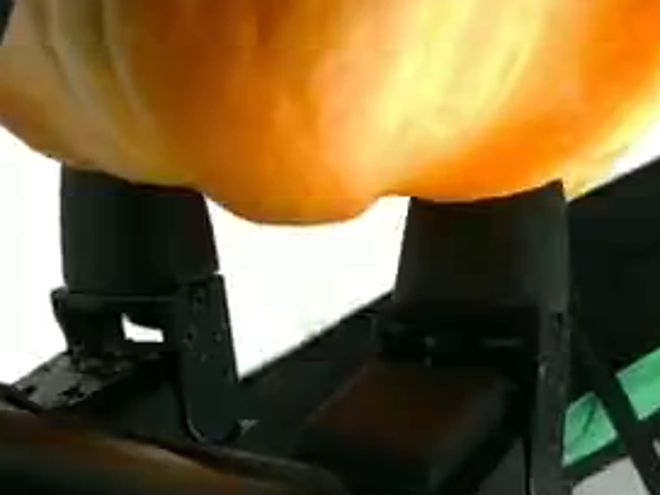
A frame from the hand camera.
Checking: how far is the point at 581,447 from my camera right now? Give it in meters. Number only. 0.922
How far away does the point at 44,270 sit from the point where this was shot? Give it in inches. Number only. 12.2
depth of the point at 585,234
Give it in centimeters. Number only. 87.3
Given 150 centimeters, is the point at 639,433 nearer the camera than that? yes
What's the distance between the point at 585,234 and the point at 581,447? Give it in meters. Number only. 0.218
